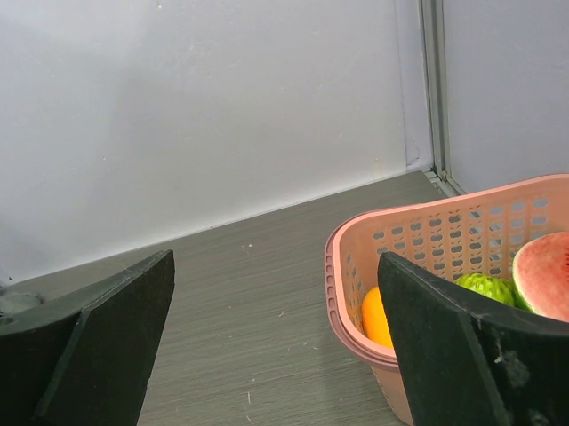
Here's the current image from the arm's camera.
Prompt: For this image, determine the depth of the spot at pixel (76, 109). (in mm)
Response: 711 mm

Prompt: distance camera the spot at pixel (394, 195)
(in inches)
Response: 27.9 in

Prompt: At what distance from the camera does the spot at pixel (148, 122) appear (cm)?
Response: 72.9 cm

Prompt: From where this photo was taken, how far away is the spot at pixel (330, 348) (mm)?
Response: 478 mm

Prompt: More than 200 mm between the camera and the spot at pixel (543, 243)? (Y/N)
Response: Y

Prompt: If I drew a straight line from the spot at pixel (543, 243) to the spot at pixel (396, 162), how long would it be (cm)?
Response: 44.7 cm

